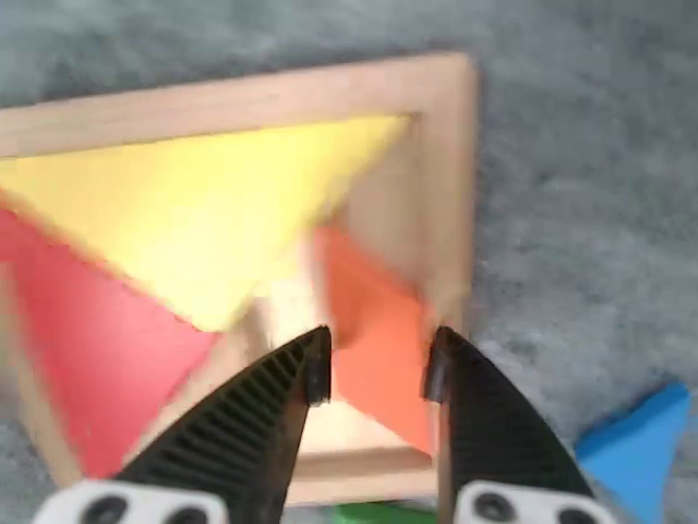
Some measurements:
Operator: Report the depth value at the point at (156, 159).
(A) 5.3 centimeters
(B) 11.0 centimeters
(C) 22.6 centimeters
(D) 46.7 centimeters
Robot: (B) 11.0 centimeters
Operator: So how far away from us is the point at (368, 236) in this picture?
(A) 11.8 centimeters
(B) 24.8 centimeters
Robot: (A) 11.8 centimeters
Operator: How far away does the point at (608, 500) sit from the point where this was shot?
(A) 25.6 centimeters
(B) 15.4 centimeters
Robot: (B) 15.4 centimeters
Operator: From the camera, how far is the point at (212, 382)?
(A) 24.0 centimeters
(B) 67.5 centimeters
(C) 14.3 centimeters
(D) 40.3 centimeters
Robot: (C) 14.3 centimeters
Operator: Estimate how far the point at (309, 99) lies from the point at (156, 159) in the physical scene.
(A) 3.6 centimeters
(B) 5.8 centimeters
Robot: (A) 3.6 centimeters
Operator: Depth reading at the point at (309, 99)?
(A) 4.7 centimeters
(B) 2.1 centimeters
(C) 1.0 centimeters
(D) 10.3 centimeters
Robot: (D) 10.3 centimeters
